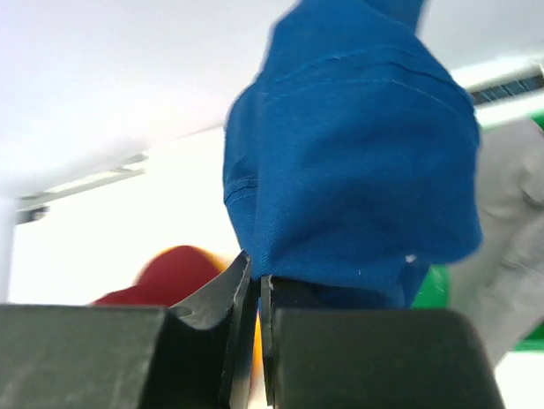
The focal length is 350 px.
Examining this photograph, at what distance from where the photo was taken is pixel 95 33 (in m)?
0.419

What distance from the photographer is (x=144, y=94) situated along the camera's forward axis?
21.37 inches

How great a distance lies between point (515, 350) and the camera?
37.5 centimetres

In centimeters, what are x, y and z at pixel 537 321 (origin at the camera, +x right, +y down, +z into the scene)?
(22.9, 10.1, 29.0)

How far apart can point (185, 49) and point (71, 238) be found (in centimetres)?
55.7

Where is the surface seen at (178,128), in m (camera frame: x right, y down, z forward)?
(-0.175, -0.142, 0.652)

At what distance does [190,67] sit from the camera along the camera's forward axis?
491mm

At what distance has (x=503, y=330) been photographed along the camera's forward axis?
300mm

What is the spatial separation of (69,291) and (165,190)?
326 mm

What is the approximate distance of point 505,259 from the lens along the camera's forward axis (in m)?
0.318

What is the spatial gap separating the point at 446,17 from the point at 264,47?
229 mm

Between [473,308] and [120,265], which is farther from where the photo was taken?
[120,265]

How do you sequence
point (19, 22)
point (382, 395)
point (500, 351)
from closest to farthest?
1. point (382, 395)
2. point (500, 351)
3. point (19, 22)

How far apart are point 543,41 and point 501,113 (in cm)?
11.1

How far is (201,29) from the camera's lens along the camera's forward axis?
0.425 meters

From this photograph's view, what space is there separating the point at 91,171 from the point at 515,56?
33.13 inches

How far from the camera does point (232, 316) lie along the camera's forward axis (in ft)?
0.240

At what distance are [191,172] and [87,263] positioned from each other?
31.8 centimetres

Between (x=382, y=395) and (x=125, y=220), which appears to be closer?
(x=382, y=395)

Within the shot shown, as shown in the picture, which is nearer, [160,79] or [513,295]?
[513,295]

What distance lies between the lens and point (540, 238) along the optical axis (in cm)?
29.3

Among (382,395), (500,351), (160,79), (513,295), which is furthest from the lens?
(160,79)

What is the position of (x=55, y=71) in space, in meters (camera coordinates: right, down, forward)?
(-0.301, -0.184, 0.480)
